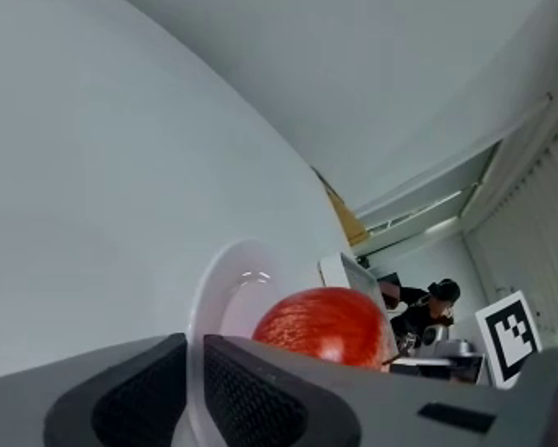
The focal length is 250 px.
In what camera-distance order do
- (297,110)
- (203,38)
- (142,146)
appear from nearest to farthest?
(142,146), (203,38), (297,110)

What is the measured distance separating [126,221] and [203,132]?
0.17 m

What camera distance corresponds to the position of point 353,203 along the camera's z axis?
5.599 ft

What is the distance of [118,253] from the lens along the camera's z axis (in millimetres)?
104

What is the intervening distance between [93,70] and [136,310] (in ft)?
0.61

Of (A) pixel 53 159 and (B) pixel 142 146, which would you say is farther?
(B) pixel 142 146

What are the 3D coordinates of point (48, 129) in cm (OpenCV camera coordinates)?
(-11.9, -5.3, 8.8)

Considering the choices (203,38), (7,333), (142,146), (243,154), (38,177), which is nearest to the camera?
(7,333)

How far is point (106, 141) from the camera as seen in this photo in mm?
125

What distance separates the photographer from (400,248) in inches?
198.12

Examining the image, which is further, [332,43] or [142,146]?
[332,43]

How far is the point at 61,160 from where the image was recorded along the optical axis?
0.09 m

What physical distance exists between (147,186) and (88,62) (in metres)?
0.12

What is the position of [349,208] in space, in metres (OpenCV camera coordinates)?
(0.487, -0.104, 1.768)

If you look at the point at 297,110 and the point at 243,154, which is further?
the point at 297,110

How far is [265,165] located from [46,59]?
1.026ft

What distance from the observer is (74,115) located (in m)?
0.11

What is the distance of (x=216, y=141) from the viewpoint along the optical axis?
0.881ft

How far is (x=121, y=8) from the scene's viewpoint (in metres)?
0.23

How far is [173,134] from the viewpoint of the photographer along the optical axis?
0.644ft

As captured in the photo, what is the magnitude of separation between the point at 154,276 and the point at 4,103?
0.13 metres

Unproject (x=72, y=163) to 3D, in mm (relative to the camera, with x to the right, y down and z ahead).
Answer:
(-106, -33, 96)

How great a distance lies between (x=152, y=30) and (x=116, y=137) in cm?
28.1
